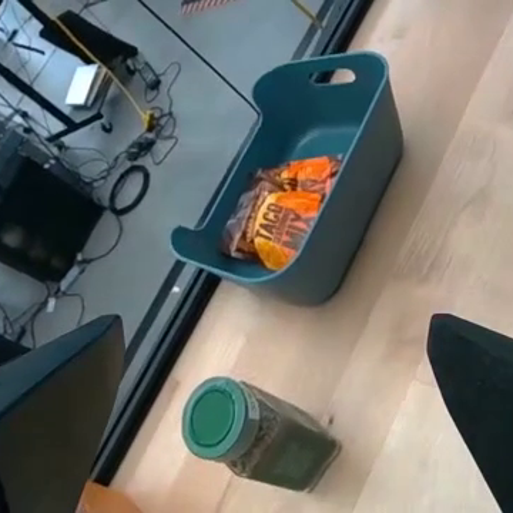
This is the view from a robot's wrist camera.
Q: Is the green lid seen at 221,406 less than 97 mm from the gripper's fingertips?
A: No.
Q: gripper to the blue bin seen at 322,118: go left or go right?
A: Right.
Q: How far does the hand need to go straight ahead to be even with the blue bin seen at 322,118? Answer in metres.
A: That'd be 0.369 m.
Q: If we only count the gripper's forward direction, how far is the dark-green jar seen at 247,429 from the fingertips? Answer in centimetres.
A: 10.2 cm in the pointing direction.
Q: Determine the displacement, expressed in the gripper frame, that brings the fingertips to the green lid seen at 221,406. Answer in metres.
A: The TCP reaches the green lid seen at 221,406 after a tool-frame translation of 0.015 m to the left, 0.106 m down and 0.114 m forward.
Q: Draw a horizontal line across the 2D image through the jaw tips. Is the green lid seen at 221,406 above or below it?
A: The green lid seen at 221,406 appears below the jaw tips in the 2D image.
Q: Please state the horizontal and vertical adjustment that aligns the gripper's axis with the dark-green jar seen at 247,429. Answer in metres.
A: Move the gripper 0.001 m to the left and 0.111 m down.
